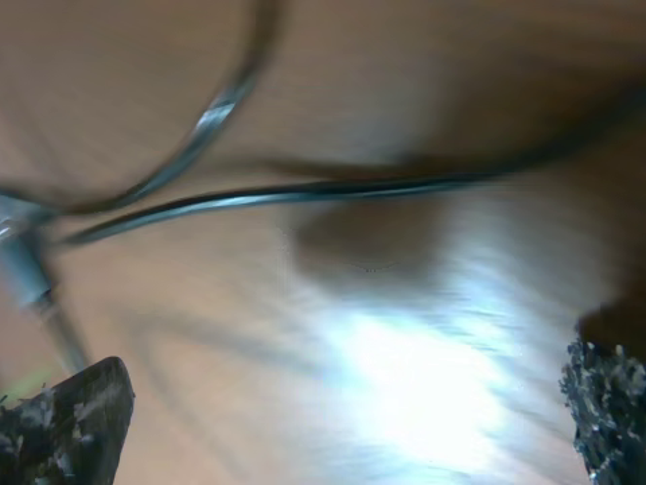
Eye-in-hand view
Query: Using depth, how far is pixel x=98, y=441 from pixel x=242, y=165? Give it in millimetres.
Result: Around 76 mm.
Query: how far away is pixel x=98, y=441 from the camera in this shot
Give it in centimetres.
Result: 8.6 cm or so.
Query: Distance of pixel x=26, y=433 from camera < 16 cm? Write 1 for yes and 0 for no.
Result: 1
